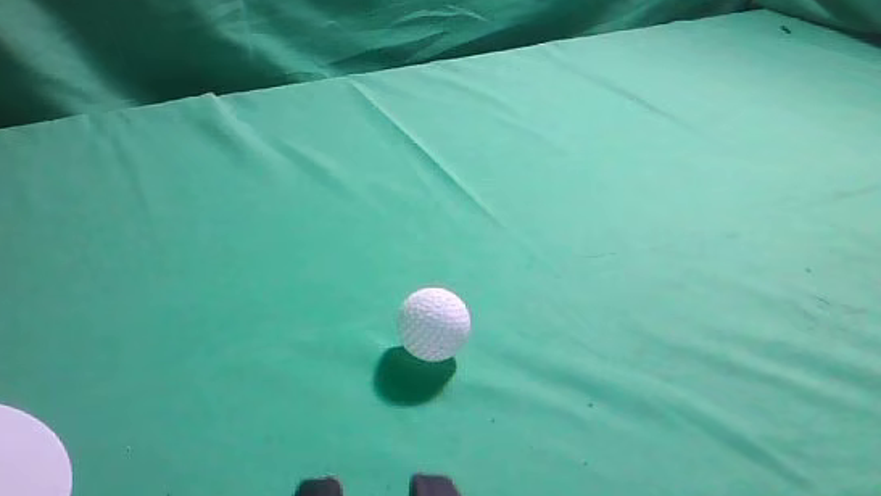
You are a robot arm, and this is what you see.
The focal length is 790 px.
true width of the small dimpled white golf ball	4 centimeters
